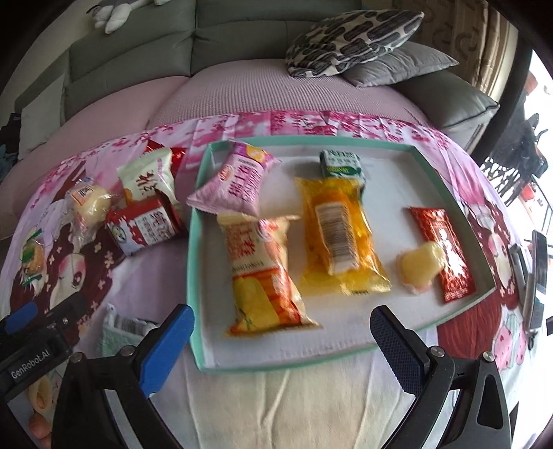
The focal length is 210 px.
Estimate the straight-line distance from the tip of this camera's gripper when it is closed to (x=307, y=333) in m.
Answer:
0.042

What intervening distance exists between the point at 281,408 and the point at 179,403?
0.078 meters

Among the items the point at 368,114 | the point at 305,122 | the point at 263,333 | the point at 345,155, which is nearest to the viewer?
the point at 263,333

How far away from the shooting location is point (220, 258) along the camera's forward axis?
178mm

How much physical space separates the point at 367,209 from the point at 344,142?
99 millimetres

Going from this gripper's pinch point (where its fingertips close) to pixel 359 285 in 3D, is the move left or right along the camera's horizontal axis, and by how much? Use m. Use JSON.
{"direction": "right", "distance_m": 0.056}

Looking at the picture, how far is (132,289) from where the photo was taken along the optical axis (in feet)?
0.529

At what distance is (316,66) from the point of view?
15.31 inches

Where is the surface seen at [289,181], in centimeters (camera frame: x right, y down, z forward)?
(1.0, -6.8, 22.8)

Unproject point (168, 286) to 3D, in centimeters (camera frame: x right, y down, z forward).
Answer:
(-9.9, 3.7, 16.7)

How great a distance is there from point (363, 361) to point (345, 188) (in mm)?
141

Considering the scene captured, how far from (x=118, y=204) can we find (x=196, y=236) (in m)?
0.148

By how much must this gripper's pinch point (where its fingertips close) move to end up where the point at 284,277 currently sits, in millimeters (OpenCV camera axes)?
(1, -16, 2)

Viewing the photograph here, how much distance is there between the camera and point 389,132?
0.321 metres

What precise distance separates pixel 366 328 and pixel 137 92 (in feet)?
3.020

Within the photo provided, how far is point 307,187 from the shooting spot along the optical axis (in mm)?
177

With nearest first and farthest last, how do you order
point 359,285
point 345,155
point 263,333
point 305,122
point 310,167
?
point 263,333, point 359,285, point 345,155, point 310,167, point 305,122

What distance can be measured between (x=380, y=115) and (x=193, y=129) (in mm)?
378

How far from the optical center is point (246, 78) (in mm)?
413

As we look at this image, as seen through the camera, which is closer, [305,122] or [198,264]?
[198,264]

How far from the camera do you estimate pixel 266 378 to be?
0.133 metres

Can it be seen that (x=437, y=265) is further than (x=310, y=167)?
No

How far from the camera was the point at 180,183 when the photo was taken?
22.8cm

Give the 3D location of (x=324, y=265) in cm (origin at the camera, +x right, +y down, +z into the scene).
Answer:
(3.1, 1.5, 14.8)

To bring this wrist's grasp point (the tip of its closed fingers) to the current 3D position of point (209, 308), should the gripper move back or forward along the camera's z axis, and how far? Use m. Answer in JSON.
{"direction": "forward", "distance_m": 0.026}

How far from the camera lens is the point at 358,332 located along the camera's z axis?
0.151m

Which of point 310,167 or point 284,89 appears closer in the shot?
point 310,167
